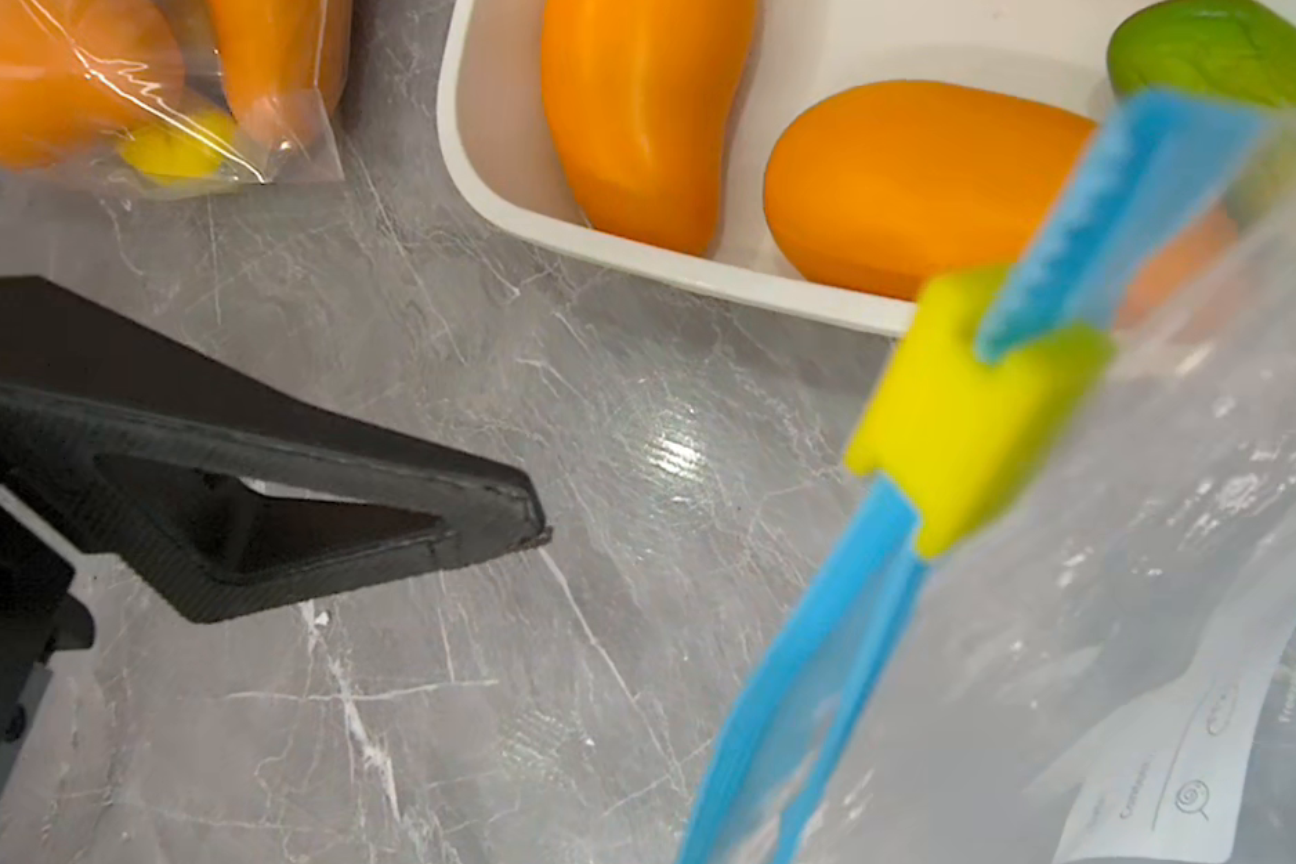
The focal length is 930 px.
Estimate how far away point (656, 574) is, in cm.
35.2
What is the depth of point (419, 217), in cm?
43.2
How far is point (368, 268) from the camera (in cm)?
43.4
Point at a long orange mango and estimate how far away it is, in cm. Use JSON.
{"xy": [647, 29], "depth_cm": 34.4}
